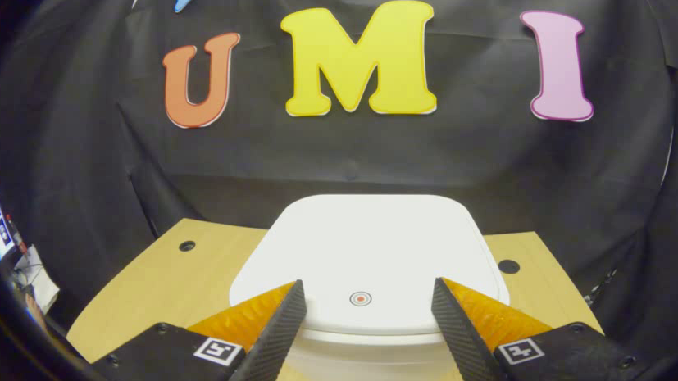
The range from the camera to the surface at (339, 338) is 14 cm.
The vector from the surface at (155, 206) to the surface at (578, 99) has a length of 139 cm.
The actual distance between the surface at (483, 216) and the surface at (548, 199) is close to 19 cm.
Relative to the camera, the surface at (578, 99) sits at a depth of 35 cm.
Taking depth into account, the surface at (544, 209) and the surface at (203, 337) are 74 cm apart.
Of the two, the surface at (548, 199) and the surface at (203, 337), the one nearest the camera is the surface at (203, 337).
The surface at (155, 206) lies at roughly 87 cm from the camera.
